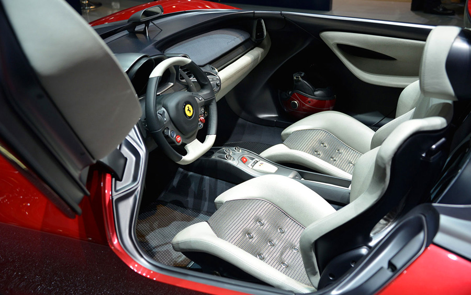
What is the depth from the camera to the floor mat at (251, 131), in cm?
248.8
